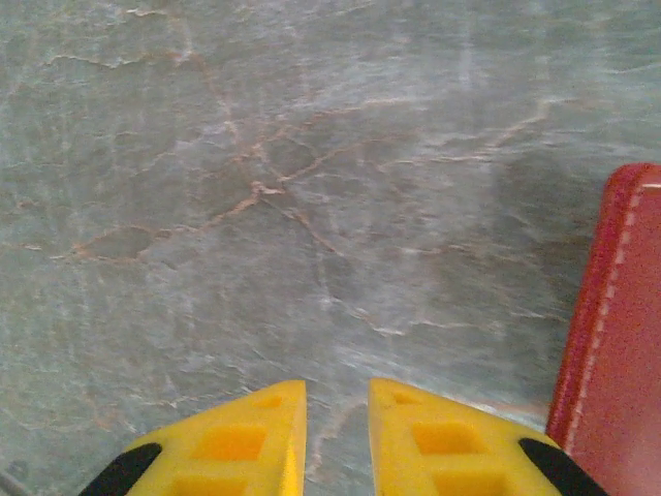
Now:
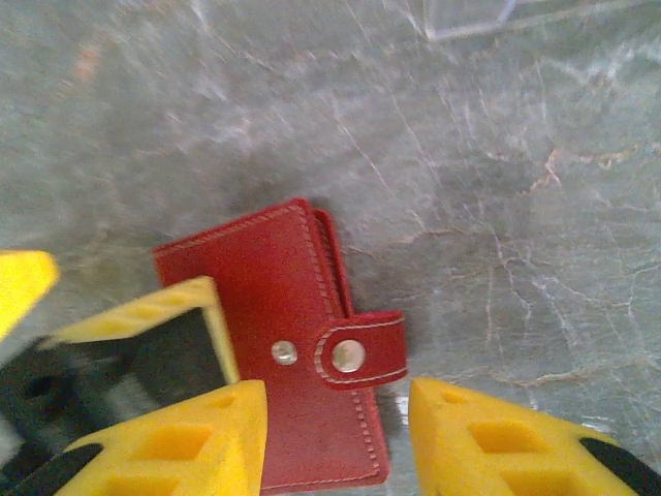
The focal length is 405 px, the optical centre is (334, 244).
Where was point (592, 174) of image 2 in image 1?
out of view
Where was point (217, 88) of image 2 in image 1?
out of view
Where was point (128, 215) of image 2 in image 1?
[618, 90]
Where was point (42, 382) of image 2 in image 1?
moved
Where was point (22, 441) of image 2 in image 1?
out of view
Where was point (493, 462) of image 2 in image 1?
on the gripper
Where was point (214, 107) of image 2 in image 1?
out of view
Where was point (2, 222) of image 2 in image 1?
[339, 72]
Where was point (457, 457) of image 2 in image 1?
on the gripper
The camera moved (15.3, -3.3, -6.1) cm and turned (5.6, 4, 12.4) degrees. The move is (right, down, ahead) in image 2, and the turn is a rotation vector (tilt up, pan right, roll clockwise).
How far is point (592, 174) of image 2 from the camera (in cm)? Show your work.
Match in image 1: out of view, so can't triangulate
Depth by eye ~ 12.0 cm
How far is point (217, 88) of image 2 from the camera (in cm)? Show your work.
Match in image 1: out of view, so can't triangulate
Depth by eye ~ 15.7 cm
